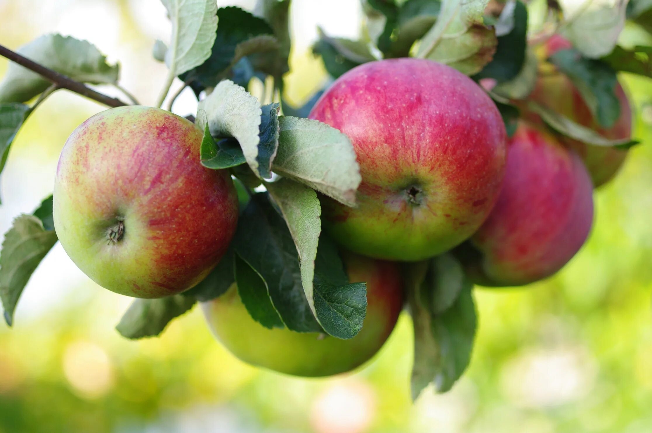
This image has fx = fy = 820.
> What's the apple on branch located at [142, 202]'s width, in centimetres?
Approx. 7.0 cm
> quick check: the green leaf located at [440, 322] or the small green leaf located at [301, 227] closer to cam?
The small green leaf
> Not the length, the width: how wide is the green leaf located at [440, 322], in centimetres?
Approx. 3.0 cm
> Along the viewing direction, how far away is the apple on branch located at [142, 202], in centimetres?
Approx. 28.7 cm
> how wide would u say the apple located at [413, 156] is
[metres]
Approx. 0.079 m
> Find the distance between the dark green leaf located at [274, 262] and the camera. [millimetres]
Approx. 332 mm
